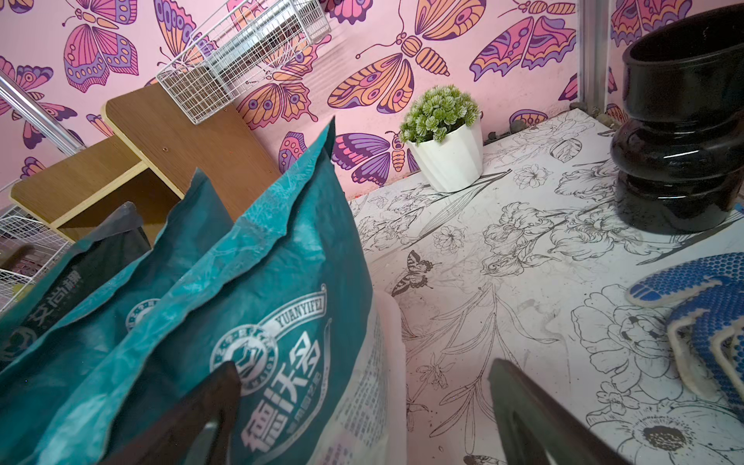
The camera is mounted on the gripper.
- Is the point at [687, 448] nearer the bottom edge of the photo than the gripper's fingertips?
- Yes.
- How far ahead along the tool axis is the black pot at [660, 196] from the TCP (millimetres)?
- About 199mm along the axis.
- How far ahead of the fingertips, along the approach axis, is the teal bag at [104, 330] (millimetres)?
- It's 44mm.
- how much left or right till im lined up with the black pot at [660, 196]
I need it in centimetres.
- From here, 30.8cm right.
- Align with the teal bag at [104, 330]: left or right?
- Left, as far as I can tell.
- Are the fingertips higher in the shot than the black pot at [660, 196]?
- No.
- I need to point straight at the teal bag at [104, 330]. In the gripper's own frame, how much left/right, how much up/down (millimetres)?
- You'd move 149mm left and 26mm down.
